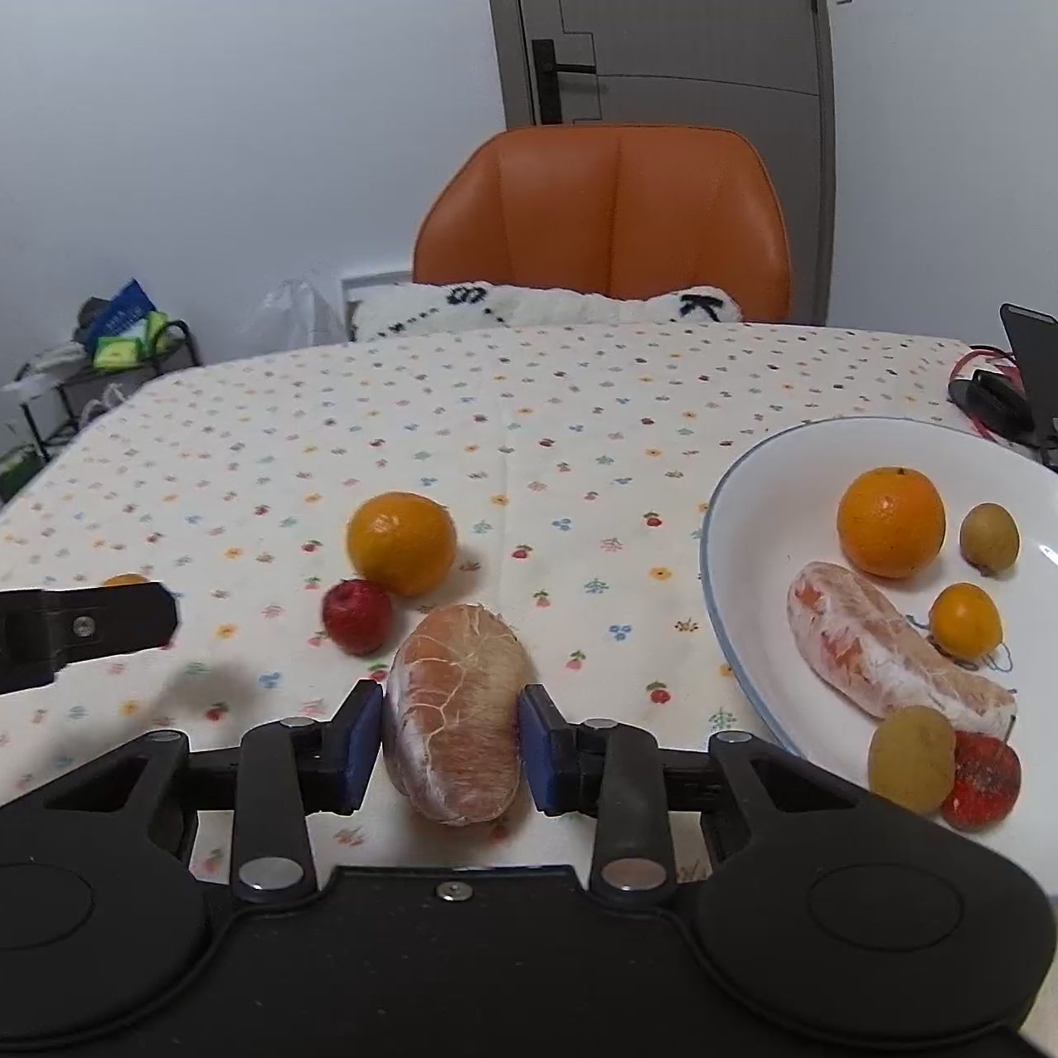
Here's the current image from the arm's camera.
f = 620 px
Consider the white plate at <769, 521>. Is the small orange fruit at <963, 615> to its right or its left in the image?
right
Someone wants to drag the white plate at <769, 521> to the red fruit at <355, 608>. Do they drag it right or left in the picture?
left
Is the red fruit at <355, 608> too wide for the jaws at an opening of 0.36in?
yes
